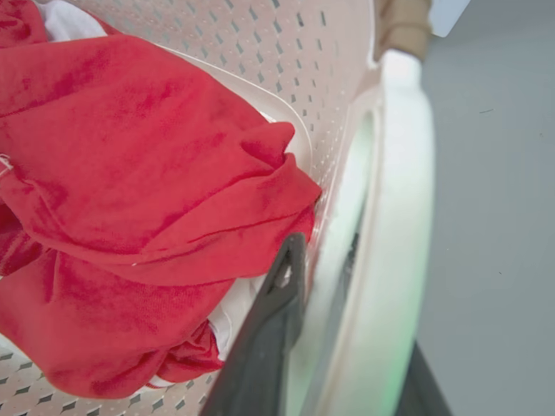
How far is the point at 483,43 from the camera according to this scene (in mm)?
431

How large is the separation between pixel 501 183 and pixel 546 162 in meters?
0.064

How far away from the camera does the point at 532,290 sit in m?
0.378

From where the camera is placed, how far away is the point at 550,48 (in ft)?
1.380

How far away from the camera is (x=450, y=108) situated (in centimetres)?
42.4

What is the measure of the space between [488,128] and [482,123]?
1.1cm

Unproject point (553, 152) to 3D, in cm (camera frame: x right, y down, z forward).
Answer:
(34.2, -7.1, 40.2)

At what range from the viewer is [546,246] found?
38.4cm

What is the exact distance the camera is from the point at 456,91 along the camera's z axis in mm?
426

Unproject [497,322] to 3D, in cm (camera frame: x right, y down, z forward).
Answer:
(25.5, 13.2, 37.7)

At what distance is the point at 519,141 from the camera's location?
40.9cm

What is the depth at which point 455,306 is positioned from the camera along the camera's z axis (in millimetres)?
386

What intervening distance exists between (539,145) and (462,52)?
15.3 centimetres

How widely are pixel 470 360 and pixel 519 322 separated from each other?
0.073 m

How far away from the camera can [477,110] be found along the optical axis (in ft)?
1.378

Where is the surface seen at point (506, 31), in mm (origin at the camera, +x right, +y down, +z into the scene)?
(295, -230, 430)
